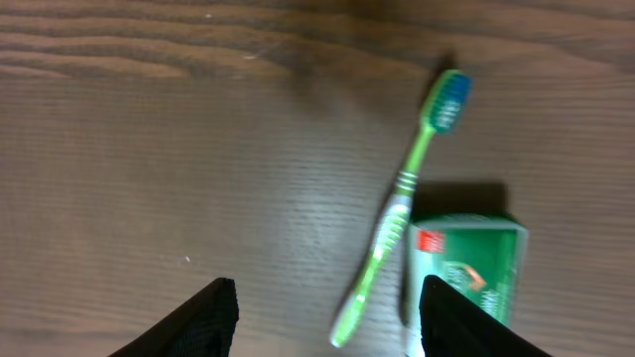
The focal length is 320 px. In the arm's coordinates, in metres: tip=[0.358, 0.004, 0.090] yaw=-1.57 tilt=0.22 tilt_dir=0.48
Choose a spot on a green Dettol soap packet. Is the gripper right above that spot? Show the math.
Green Dettol soap packet: at (466, 248)
Spot straight below the gripper: (335, 192)
Offset right in the picture: about 0.069 m
Offset up in the picture: about -0.018 m
Picture right, in the arm's axes = (cos(yaw), sin(yaw)) = (cos(-1.57), sin(-1.57)) = (0.001, -1.000)
Picture up, in the arm's axes = (-sin(yaw), cos(yaw)) = (1.000, 0.001)
Move = offset right * picture right + offset up * picture up = 0.069 * (0.001, -1.000) + (-0.018) * (1.000, 0.001) = (-0.018, -0.069) m
Target = tip + move = (0.358, 0.004) + (-0.018, -0.069) = (0.340, -0.065) m
Length of the move = sqrt((-0.018)^2 + (-0.069)^2) = 0.071 m
Lined up (within 0.02 m)? 0.071 >= 0.02, so no
